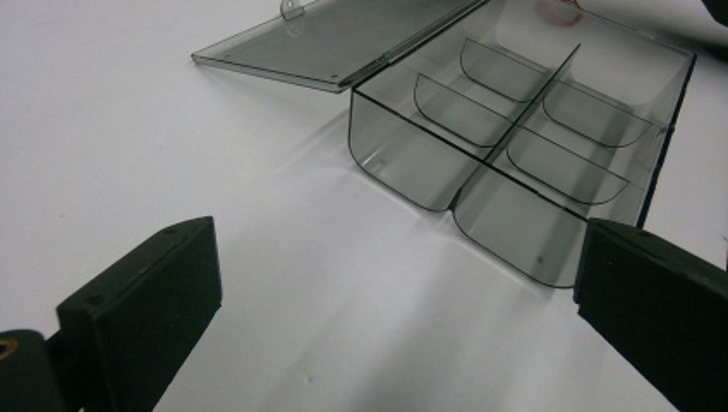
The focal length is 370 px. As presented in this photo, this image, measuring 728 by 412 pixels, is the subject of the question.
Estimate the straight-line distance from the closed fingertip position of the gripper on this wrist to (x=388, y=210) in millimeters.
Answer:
69

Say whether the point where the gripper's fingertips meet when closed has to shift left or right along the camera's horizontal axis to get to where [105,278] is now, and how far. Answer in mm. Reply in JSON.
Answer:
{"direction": "left", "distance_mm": 55}

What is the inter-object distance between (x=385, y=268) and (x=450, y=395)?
0.055 metres

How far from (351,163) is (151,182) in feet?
0.320

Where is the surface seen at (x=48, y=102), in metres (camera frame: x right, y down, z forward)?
(-0.171, -0.056, 0.201)

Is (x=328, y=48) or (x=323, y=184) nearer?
(x=323, y=184)

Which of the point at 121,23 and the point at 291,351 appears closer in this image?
the point at 291,351

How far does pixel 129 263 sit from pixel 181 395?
0.260ft

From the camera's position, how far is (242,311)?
144mm

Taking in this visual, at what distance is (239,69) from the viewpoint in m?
0.232

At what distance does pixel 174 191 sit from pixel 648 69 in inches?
11.41

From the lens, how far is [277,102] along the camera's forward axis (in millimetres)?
222

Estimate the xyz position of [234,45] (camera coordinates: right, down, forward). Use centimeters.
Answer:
(-8.7, -10.9, 25.3)

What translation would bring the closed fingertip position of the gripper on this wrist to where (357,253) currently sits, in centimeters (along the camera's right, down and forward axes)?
(-1.3, 1.5, 5.3)

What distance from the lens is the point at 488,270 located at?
0.550 ft

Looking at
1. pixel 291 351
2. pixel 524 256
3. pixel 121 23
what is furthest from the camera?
pixel 121 23

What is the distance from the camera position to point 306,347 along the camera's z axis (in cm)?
13.8

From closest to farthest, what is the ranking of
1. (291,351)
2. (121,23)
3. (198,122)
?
(291,351)
(198,122)
(121,23)

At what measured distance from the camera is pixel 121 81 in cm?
21.8

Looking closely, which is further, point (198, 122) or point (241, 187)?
point (198, 122)

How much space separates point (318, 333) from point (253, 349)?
0.024 metres

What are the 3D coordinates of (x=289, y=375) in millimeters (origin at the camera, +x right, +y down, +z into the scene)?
(-26, 60, 132)

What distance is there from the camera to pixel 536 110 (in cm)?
23.9

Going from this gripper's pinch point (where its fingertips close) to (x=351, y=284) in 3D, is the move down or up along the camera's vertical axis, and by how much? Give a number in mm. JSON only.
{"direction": "down", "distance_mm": 26}

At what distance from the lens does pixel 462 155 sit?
5.66 inches

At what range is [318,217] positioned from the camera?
17.5 centimetres

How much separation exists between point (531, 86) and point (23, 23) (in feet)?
1.123
